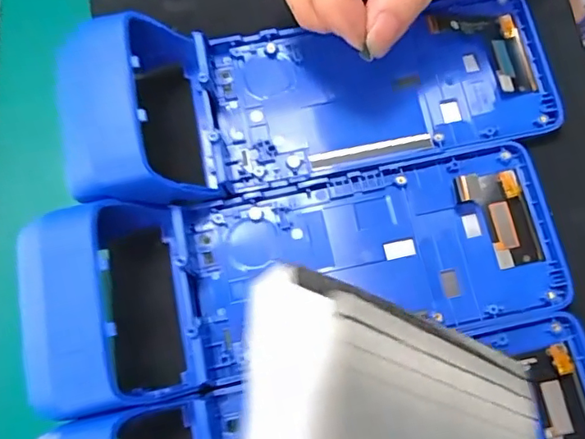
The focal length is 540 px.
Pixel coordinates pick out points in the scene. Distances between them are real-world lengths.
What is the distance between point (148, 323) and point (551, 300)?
18.1cm

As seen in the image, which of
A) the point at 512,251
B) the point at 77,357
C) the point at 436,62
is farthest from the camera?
the point at 436,62

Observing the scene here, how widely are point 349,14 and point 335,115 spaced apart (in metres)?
0.059

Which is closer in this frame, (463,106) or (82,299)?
(82,299)

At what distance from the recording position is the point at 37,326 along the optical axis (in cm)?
21.8

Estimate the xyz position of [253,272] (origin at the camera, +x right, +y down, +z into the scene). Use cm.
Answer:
(-1.8, 2.4, 24.6)

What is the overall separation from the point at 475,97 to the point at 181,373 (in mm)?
189

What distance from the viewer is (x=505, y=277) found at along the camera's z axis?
0.779ft

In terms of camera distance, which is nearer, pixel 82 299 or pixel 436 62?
pixel 82 299

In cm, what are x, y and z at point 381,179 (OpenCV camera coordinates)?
(4.2, -1.9, 25.2)

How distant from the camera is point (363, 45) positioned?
0.738ft

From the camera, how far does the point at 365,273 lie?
0.800ft

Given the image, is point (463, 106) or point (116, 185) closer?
point (116, 185)

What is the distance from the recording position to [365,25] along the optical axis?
0.721 feet

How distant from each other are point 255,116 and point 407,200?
3.32 inches

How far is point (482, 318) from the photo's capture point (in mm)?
233

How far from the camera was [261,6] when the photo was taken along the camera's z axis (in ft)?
0.952

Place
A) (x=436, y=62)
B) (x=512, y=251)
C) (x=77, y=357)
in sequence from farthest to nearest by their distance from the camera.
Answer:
(x=436, y=62), (x=512, y=251), (x=77, y=357)

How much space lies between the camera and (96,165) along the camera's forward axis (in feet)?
0.738

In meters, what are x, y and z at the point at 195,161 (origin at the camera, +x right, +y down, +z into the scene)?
(-0.050, -0.030, 0.285)

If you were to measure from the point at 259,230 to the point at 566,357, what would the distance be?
14.5cm

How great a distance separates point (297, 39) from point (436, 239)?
0.121 meters

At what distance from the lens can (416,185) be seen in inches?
9.89
